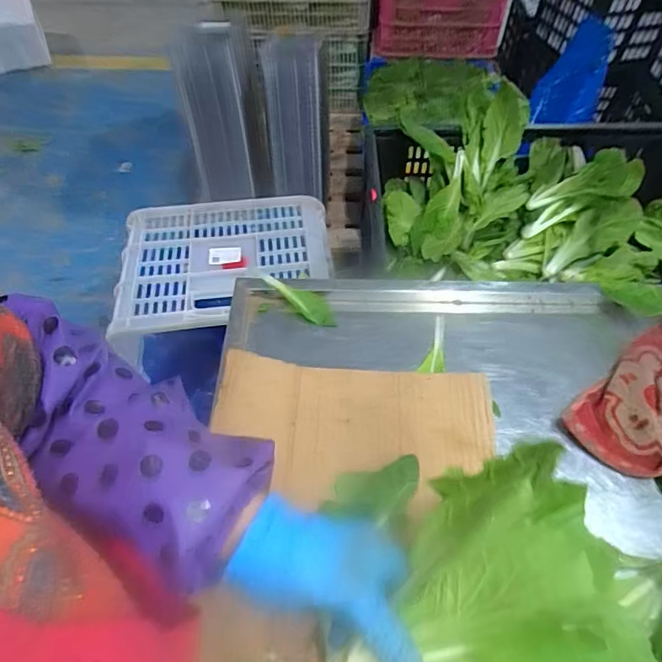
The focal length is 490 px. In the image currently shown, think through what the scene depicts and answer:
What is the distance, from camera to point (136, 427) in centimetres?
30.1

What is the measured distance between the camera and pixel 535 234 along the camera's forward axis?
0.83m

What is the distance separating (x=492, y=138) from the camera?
841 millimetres

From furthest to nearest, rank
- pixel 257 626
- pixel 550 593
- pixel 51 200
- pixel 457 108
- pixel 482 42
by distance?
1. pixel 51 200
2. pixel 482 42
3. pixel 457 108
4. pixel 257 626
5. pixel 550 593

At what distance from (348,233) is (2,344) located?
140.5 centimetres

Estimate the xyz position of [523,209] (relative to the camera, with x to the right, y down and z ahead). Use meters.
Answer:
(0.327, -0.207, 0.832)

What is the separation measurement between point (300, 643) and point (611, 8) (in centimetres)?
177.5

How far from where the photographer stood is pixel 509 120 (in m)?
0.82

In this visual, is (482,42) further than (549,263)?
Yes

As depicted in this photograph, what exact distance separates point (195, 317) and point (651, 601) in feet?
2.24

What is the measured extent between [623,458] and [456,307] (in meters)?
0.24

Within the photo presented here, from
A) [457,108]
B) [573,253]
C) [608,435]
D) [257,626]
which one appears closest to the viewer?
[257,626]

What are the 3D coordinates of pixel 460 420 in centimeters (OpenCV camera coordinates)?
(13.2, 9.1, 49.9)

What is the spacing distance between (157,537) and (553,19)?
192.6 centimetres

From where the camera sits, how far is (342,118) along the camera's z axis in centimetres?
194.0

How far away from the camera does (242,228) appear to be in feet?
3.17

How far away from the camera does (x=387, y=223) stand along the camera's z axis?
880 mm

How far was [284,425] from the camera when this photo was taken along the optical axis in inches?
19.37

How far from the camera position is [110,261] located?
162.4 centimetres

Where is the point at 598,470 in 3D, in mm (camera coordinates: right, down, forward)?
(260, 136, 477)

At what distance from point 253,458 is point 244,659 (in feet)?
0.61

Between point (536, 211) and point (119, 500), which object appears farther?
point (536, 211)

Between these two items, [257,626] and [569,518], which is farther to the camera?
[257,626]
